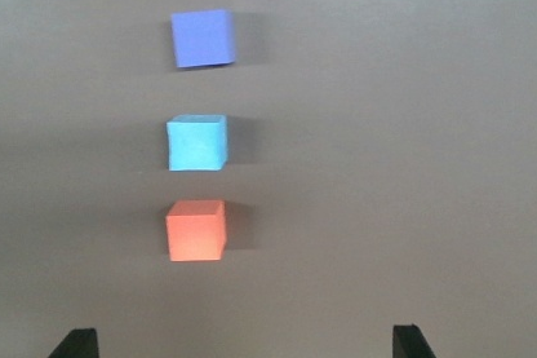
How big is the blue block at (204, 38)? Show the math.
True size ≈ 6.7 cm
Edges: (174, 41), (232, 36)
Size in the image = sqrt((232 - 174)^2 + (41 - 36)^2) = 58 px
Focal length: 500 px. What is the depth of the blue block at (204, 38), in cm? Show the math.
Depth = focal length * true size / size in the image = 500 * 6.7 / 58 = 57.8 cm
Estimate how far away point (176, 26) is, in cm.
56.9
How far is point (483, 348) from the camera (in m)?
0.71
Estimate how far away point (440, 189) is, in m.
0.65
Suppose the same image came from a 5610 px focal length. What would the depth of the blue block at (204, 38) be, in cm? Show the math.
Depth = focal length * true size / size in the image = 5610 * 6.7 / 58 = 648.1 cm
